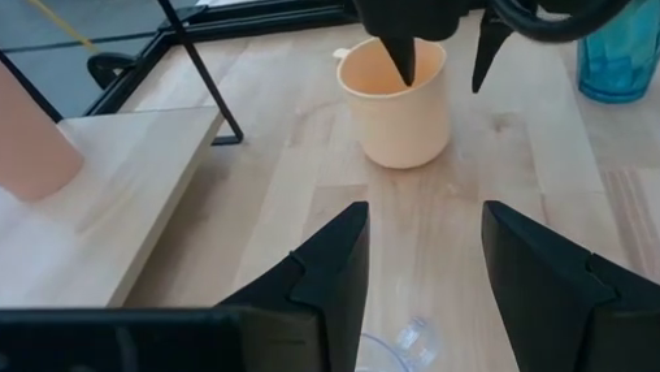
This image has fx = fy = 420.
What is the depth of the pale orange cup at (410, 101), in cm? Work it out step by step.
True size: about 7.6 cm
Opposite edges: (348, 106), (447, 99)
Size in the image = sqrt((447 - 348)^2 + (106 - 99)^2) = 99 px
Distance = focal length * true size / size in the image = 420 * 7.6 / 99 = 32.2 cm
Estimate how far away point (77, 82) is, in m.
2.505
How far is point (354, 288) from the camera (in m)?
0.081
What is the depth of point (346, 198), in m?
0.358
